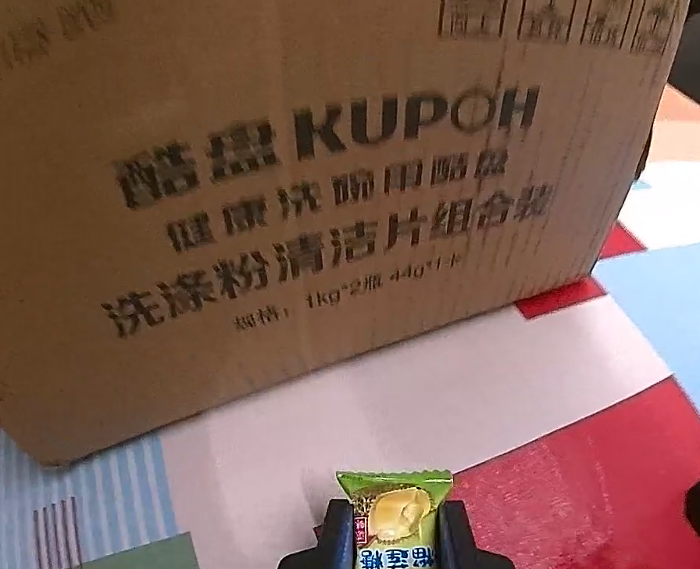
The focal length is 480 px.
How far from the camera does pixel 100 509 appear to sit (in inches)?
5.21

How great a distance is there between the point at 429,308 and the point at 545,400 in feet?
0.174

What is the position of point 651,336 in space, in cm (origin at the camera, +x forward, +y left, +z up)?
(17.7, -12.9, -1.7)

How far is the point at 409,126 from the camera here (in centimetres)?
11.0

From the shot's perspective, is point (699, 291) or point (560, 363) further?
point (699, 291)

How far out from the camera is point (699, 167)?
299 mm

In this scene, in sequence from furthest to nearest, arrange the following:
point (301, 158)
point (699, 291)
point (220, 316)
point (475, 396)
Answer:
1. point (699, 291)
2. point (475, 396)
3. point (220, 316)
4. point (301, 158)

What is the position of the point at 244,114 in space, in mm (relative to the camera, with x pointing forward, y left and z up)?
(93, 22, 36)

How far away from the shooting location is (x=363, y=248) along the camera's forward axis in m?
0.132

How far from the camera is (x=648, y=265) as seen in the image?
210mm

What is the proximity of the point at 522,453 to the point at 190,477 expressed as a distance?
11.0cm

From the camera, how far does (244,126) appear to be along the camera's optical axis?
0.312ft

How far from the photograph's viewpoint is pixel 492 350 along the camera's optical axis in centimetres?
17.3

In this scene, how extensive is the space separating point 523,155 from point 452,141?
0.026 m

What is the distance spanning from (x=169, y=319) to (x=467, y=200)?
0.287ft

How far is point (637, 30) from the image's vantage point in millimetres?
107

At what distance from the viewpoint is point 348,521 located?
0.103 meters

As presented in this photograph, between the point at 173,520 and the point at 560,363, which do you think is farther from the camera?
the point at 560,363

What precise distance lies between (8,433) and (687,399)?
0.803 feet

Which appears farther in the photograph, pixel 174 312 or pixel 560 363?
pixel 560 363

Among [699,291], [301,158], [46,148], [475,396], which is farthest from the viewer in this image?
[699,291]

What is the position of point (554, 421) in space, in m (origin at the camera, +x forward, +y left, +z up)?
(0.150, -0.071, -0.045)

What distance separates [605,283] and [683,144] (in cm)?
24.1
